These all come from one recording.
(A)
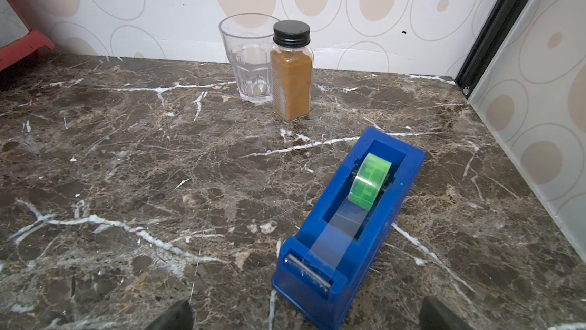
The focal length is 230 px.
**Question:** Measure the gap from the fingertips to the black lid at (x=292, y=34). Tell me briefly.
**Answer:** Around 25 centimetres, I'd say.

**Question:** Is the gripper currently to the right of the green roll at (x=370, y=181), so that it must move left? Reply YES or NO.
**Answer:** NO

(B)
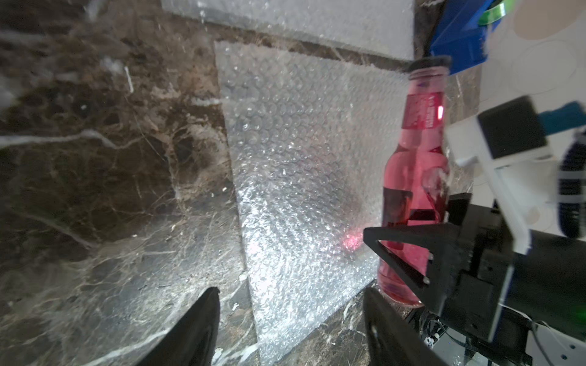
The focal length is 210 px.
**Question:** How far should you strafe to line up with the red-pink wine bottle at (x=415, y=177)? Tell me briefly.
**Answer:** Should be 11 centimetres right.

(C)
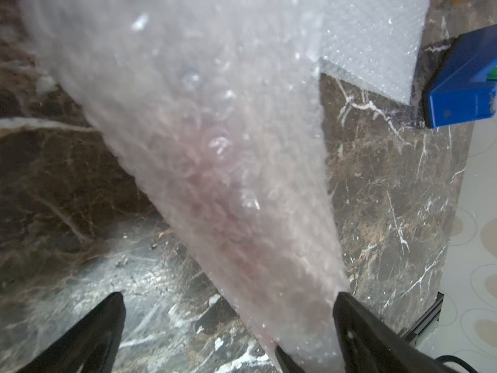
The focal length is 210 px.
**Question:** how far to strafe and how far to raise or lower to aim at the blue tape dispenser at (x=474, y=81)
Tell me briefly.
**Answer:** Jog 32 centimetres right and 8 centimetres up.

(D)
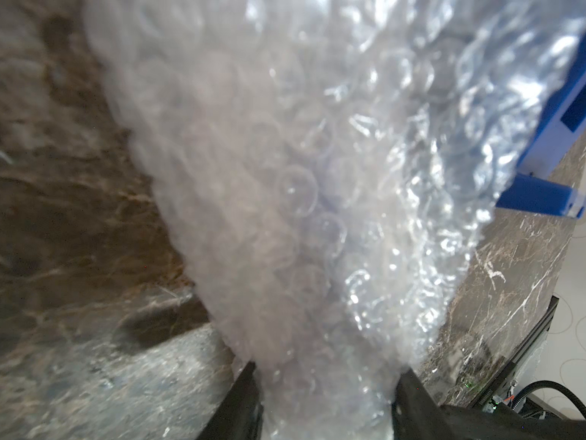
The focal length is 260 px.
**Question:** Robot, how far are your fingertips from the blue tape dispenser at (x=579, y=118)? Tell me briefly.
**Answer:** It's 18 centimetres.

